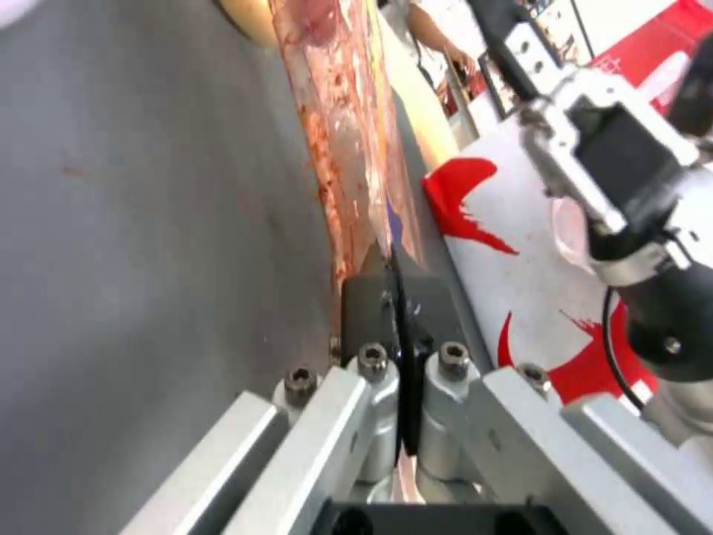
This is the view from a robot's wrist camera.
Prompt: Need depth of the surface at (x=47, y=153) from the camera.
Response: 0.120m

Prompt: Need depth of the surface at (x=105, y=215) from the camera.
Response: 0.129m

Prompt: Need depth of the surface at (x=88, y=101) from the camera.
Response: 0.139m

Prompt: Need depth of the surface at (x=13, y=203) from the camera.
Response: 0.108m

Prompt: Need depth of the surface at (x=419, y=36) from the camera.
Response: 1.848m

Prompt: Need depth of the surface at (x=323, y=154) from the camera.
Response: 0.136m

